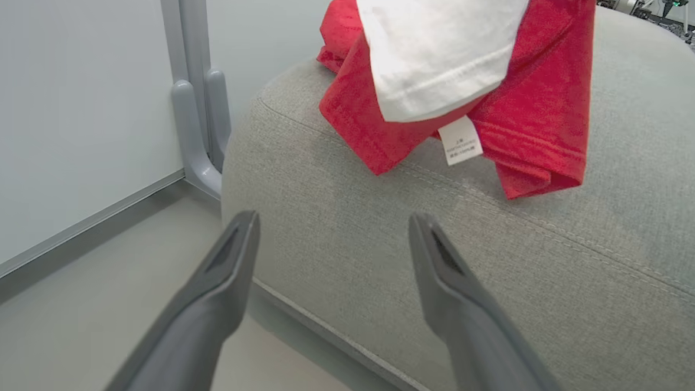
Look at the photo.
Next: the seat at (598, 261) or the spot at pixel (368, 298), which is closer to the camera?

The seat at (598, 261)

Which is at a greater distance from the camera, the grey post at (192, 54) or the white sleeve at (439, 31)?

The grey post

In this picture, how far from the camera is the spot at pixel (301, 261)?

0.397 m

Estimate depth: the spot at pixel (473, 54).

0.235 m

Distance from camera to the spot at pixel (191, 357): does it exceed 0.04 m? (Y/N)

Y

